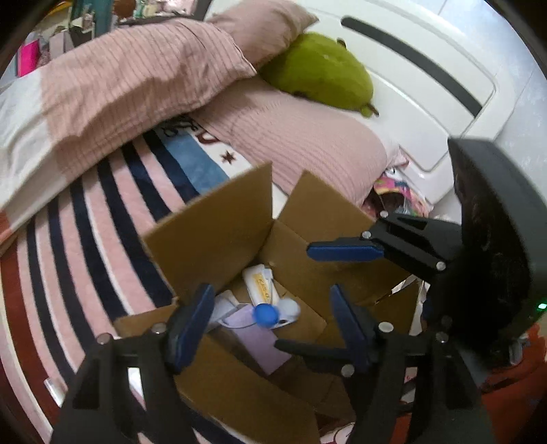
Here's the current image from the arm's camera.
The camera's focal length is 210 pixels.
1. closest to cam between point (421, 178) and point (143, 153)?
point (143, 153)
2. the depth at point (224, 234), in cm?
approx. 17.7 centimetres
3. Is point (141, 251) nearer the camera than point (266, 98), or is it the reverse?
point (141, 251)
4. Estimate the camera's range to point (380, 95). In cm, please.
approx. 48.7 centimetres
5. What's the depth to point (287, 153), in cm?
approx. 37.1 centimetres
